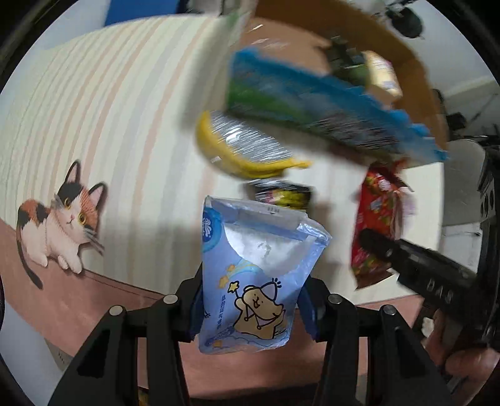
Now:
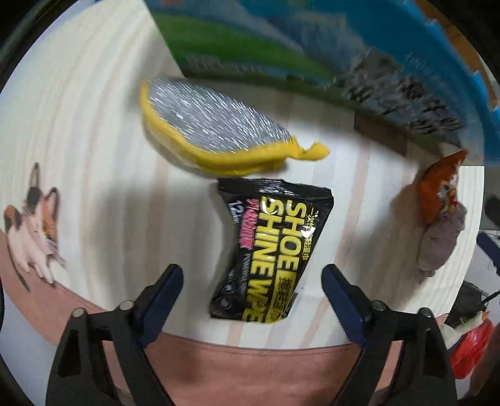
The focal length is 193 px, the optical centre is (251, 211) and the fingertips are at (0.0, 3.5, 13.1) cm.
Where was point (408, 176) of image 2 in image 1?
[364, 175]
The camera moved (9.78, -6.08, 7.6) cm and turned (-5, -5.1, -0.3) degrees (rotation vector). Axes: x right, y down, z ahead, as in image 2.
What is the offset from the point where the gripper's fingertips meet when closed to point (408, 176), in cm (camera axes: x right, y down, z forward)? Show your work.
Same point in image 1: (364, 175)
Lens distortion: too large to triangulate
Depth by eye ≈ 14.6 cm
Right of the camera ≈ 16.1 cm
Down from the camera ≈ -3.6 cm
From the fingertips = (right, down, depth) − fingertips = (16.1, -3.6, 14.6) − (0.0, 3.5, 13.1) = (16.1, -7.1, 1.5) cm
Between the fingers? no
